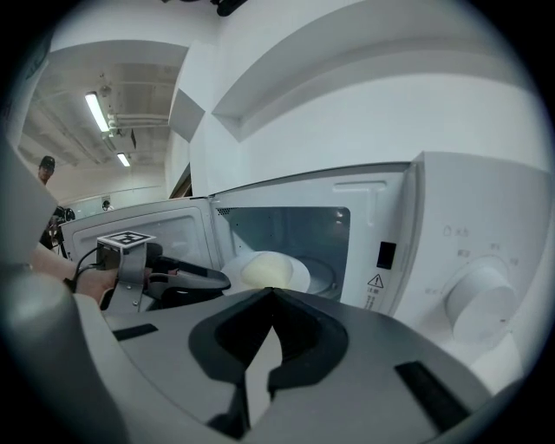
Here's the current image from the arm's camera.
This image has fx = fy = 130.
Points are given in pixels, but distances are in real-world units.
Prompt: What's the spatial distance between the spot at pixel (314, 192) and the spot at pixel (180, 228)? No need to be exact. Tell me briefly.
Response: 279 millimeters

Prompt: Depth to the spot at pixel (352, 165), please. No need to be exact. Tell me briefly.
Response: 85 millimeters.

Prompt: For my depth test, please say which of the spot at pixel (314, 192) and the spot at pixel (178, 254) is the farther object. Tell me briefly.
Response: I'd go with the spot at pixel (178, 254).

Prompt: Say how far the spot at pixel (178, 254) is from the spot at pixel (352, 165). No need to be exact. Tell me briefly.
Response: Close to 341 millimeters.

Prompt: Work out how much farther the spot at pixel (180, 228) lies from the camera than the spot at pixel (364, 219) does. No need to be exact. Tell me briefly.
Response: About 158 millimeters further away.

Prompt: Looking at this photo, would you say the spot at pixel (353, 252) is nearer to the camera than the spot at pixel (354, 124)?
Response: Yes.

